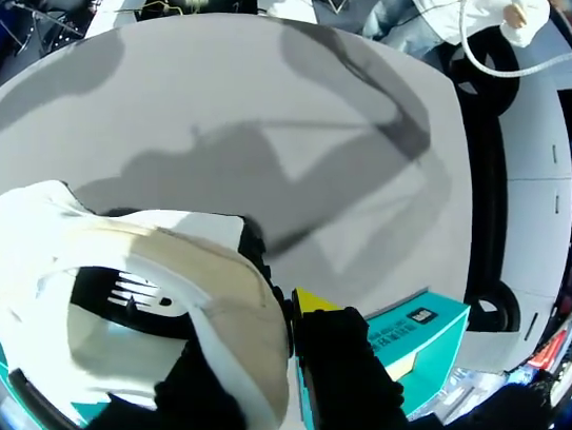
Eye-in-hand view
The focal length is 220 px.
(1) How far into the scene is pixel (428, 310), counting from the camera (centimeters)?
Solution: 37.9
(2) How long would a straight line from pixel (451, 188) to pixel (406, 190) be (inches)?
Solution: 8.2
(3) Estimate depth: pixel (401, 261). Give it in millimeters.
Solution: 424
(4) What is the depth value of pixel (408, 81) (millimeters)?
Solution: 412
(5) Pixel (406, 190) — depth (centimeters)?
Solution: 41.6
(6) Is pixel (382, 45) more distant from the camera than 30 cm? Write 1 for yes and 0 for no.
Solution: 1
